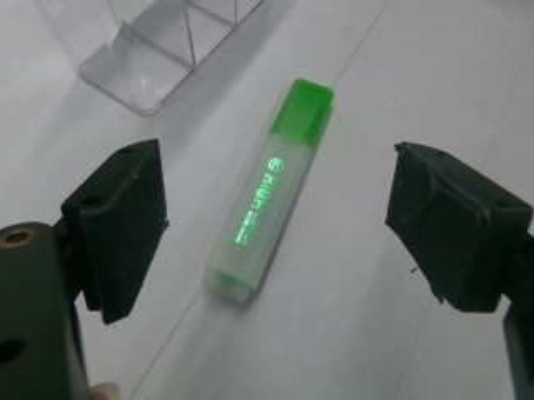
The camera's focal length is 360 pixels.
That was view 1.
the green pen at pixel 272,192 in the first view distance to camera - 6.6 inches
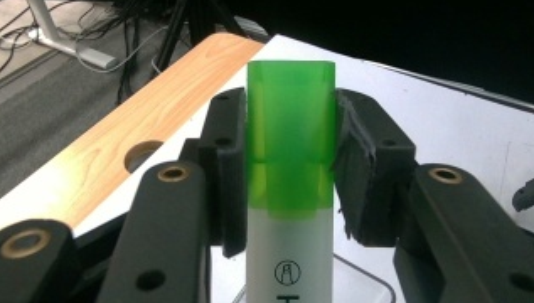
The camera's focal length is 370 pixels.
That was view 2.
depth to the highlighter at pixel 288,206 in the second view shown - 3.8 inches
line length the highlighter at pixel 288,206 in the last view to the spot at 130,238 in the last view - 1.8 inches
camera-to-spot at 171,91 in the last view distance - 17.7 inches
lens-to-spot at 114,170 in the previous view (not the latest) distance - 3.5 inches
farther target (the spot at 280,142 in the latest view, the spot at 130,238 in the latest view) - The spot at 280,142 in the latest view
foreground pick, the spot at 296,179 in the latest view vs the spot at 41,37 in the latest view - The spot at 296,179 in the latest view
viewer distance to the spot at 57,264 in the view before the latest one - 2.6 inches
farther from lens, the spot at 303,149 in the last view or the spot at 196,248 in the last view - The spot at 303,149 in the last view
